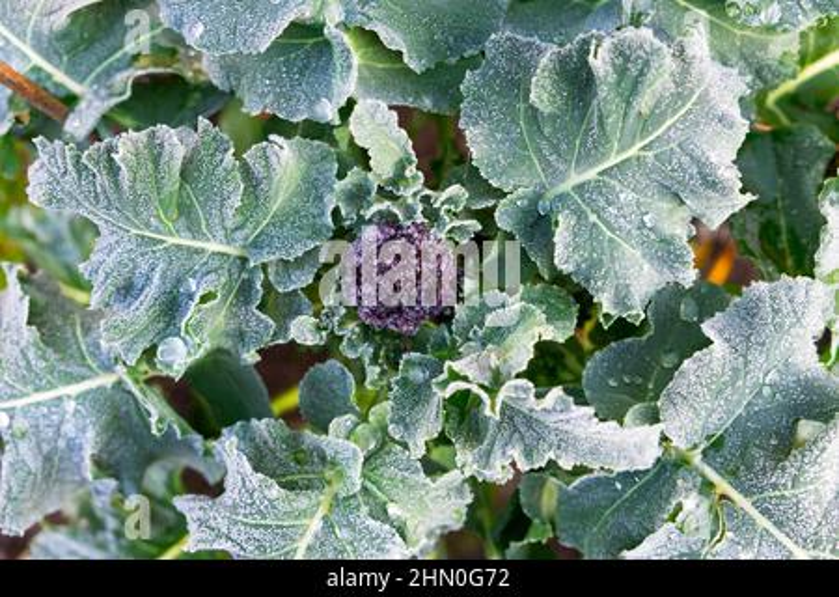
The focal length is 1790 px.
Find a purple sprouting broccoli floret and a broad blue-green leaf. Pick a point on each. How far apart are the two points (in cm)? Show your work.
Purple sprouting broccoli floret: at (403, 312), depth ~ 81.5 cm
Broad blue-green leaf: at (187, 230), depth ~ 82.2 cm
Gap across the image ~ 10.6 cm
Depth gap = 82.2 - 81.5 = 0.7 cm
Distance = sqrt(gap across the image**2 + depth gap**2) = sqrt(10.6**2 + 0.7**2) = 10.6 cm
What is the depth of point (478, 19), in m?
0.835
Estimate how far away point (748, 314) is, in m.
0.799
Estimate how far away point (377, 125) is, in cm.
80.0
